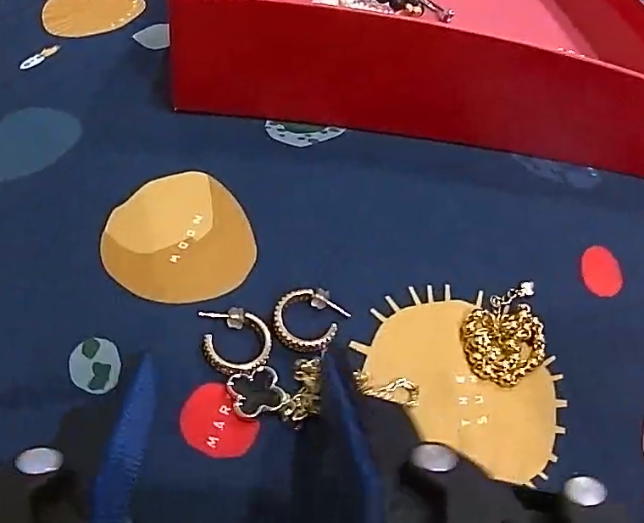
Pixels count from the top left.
the surface at (408, 444) camera range (centimeters) ... 9
the surface at (151, 252) z distance from camera (centimeters) ... 14
less depth (the surface at (22, 219) vs the surface at (222, 108)) ... surface at (22, 219)
dist the surface at (400, 211) to the surface at (408, 444) (centimeters) ... 9
the surface at (400, 211) depth value (centimeters) ... 17
